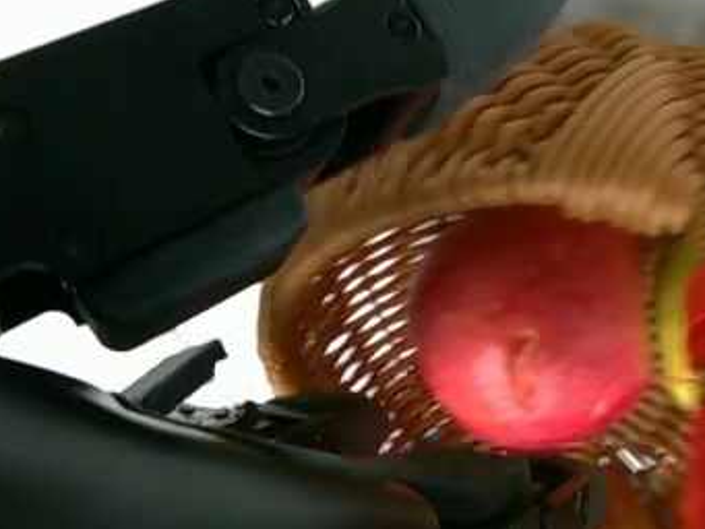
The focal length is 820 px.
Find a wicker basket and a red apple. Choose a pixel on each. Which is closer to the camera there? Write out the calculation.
Wicker basket: at (617, 127), depth: about 14.5 cm
Red apple: at (530, 298), depth: about 19.5 cm
Comparison: 14.5 < 19.5
Closer: wicker basket
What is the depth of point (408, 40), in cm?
9.2
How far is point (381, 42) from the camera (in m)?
0.090
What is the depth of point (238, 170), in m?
0.081
